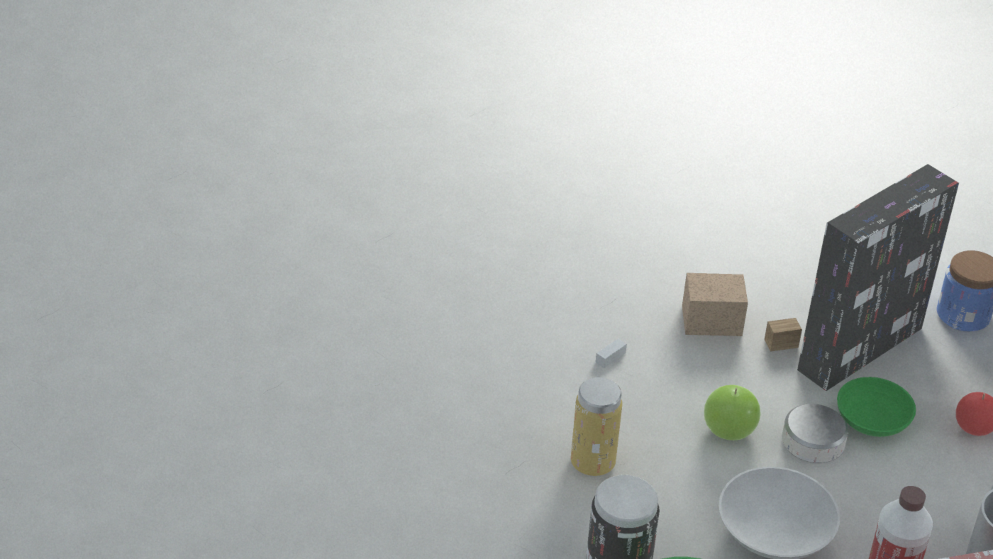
The distance between the lens and the block at pixel column 783, row 334 is 2.6 meters.
The depth of the box at pixel column 876, row 275 is 2.4 meters.
Looking through the camera, the jar at pixel column 623, row 519 is about 2.2 meters away.
In this image, the depth of the can at pixel column 815, row 433 is roughly 2.4 meters.
Point column 909, row 266 is at a depth of 2.5 meters.
The picture puts point column 154, row 411 at a depth of 2.4 meters.
